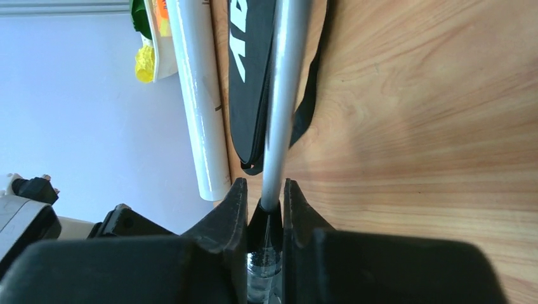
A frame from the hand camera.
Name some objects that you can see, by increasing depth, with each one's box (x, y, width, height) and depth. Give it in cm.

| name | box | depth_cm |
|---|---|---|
| white cylindrical tube | [166, 0, 65, 201] | 39.8 |
| green object | [129, 0, 23, 40] | 57.0 |
| white container | [141, 0, 37, 82] | 65.6 |
| yellow crumpled object | [135, 45, 20, 38] | 74.2 |

